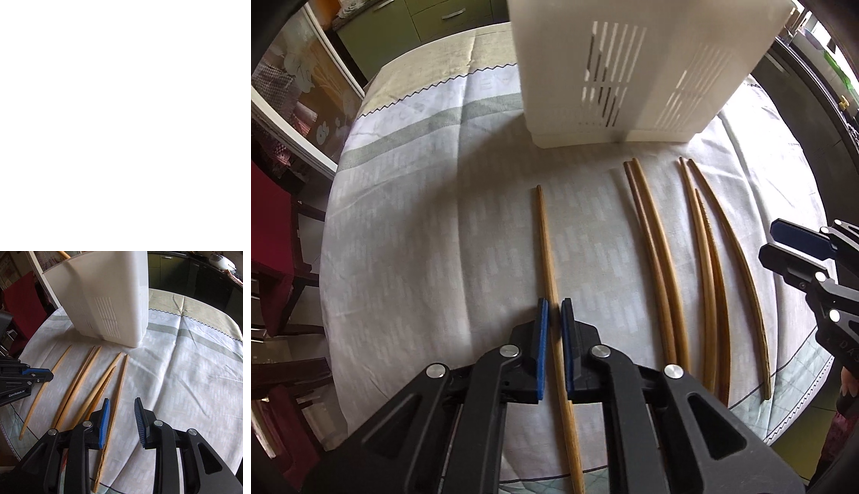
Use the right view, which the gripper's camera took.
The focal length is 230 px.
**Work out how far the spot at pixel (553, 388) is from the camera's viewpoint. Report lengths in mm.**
Maybe 119 millimeters.

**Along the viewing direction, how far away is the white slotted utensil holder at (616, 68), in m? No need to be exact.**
The depth is 0.08 meters.

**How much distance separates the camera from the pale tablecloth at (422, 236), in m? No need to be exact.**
Maybe 0.14 meters.

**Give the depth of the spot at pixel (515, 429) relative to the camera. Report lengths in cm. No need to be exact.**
About 11 centimeters from the camera.

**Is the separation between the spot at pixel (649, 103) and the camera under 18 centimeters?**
Yes.

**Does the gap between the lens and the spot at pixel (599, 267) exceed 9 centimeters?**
Yes.

